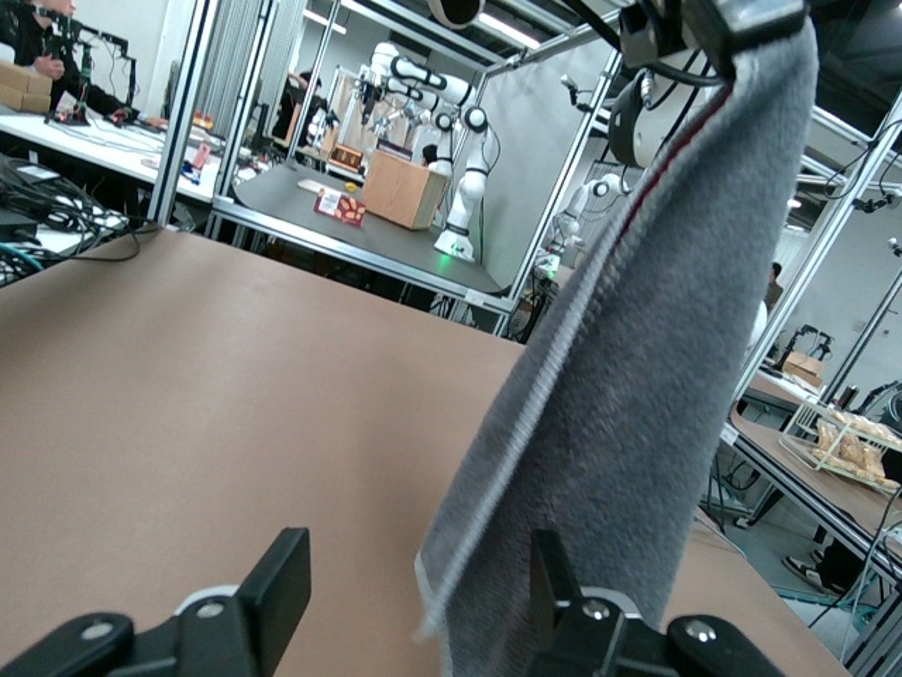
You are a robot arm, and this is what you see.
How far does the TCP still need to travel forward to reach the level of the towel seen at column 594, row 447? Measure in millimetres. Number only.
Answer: 5
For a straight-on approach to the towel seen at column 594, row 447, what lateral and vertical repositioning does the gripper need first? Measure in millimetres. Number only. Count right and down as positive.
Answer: +53, -30
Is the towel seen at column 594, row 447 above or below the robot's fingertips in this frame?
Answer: above
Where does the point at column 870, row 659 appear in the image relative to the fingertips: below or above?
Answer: below
